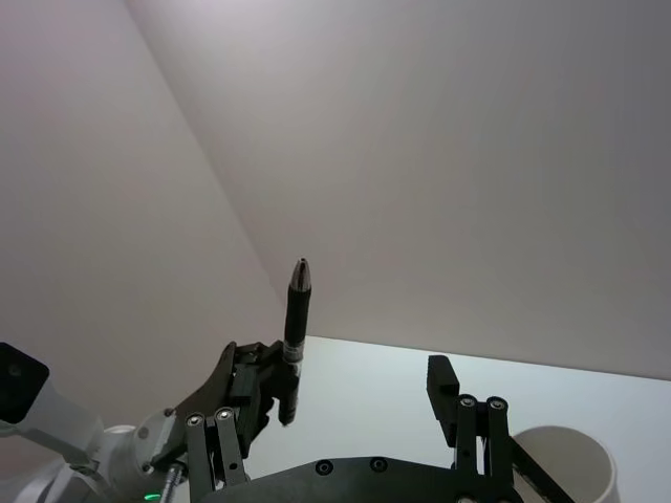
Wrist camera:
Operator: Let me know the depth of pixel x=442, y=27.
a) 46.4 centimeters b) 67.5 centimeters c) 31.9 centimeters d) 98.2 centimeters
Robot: a)
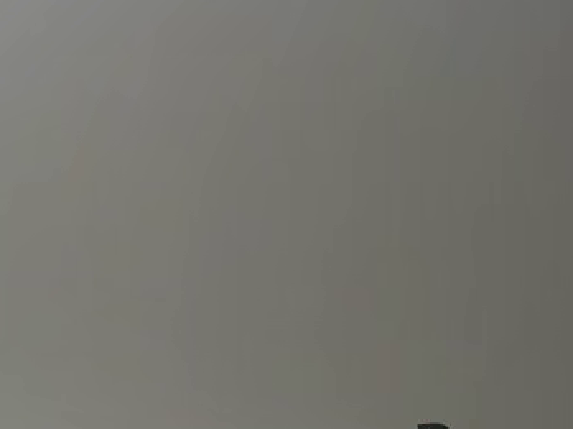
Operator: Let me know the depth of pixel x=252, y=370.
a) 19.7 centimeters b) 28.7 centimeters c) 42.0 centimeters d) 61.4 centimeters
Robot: c)
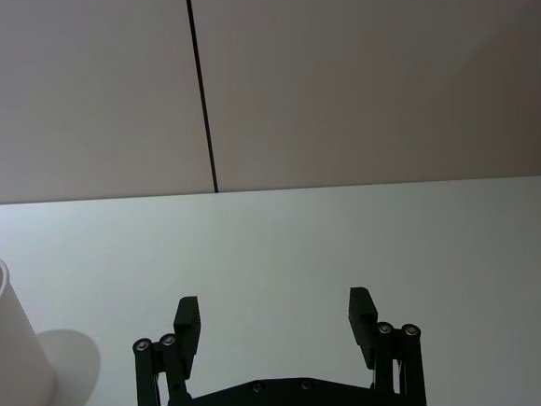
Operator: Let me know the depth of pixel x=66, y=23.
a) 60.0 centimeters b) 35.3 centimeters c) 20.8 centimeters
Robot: b)
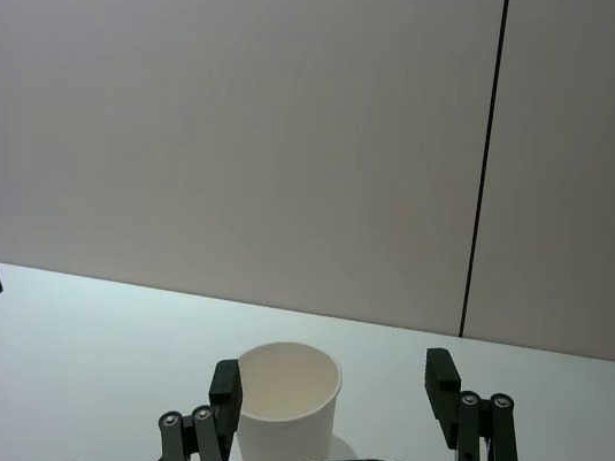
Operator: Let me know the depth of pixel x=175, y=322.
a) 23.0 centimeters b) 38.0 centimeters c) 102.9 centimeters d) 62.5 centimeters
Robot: d)
